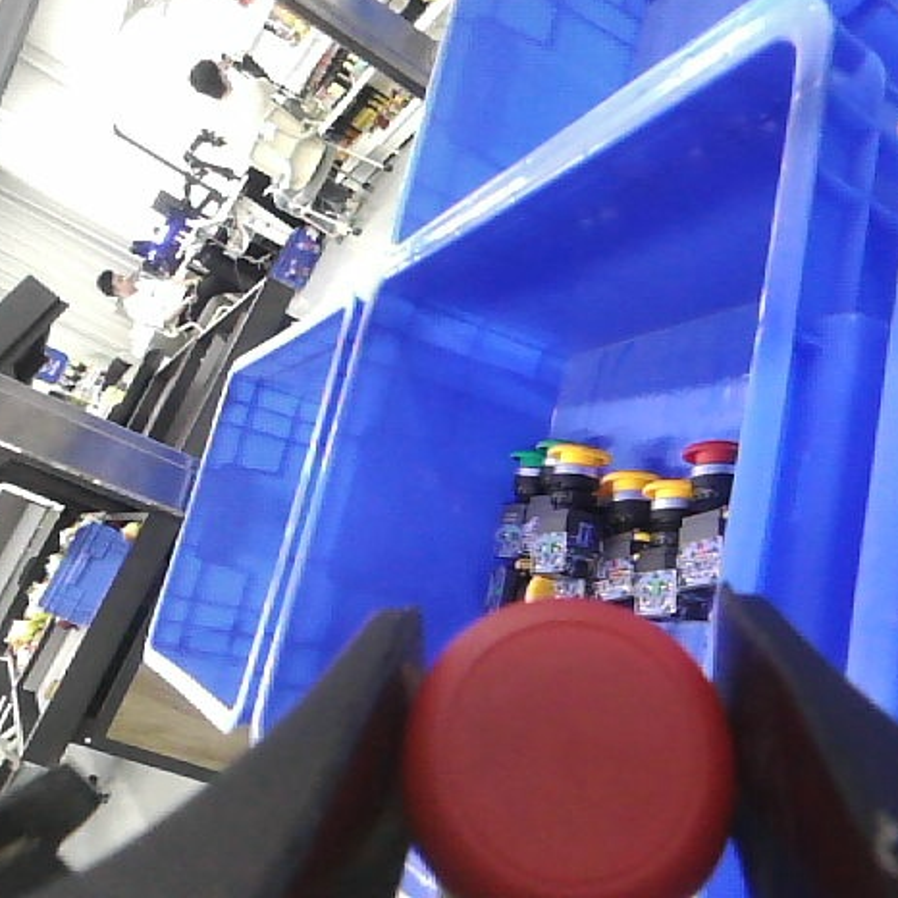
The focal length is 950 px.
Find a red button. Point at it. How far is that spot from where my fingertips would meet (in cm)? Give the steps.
Where the fingertips would meet: pixel (575, 674), depth ≈ 11.7 cm
Red button: pixel (567, 762), depth ≈ 10.1 cm
Forward = object depth - fingertip depth = 10.1 - 11.7 = -1.6 cm
Right of the fingertips ≈ -0.1 cm
Down from the fingertips ≈ 0.5 cm
Total distance = sqrt(forward^2 + right^2 + down^2) = sqrt((-1.6)^2 + (-0.1)^2 + 0.5^2) = 1.7 cm
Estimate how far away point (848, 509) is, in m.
0.278
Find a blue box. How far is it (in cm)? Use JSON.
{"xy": [581, 301], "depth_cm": 61.0}
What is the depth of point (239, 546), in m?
1.015
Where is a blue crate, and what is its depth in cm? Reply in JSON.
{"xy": [212, 629], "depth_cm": 98.9}
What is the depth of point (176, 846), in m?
0.068
